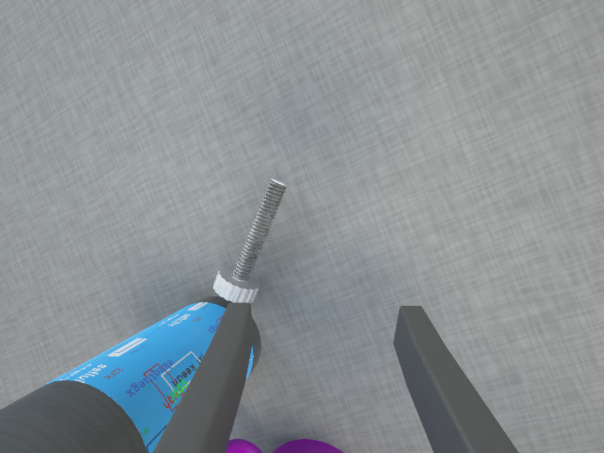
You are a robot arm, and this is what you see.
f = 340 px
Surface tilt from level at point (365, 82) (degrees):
0
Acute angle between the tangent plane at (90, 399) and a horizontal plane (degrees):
90
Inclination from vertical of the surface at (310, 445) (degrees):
5
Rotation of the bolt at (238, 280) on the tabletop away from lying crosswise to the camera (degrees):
66
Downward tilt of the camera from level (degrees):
75
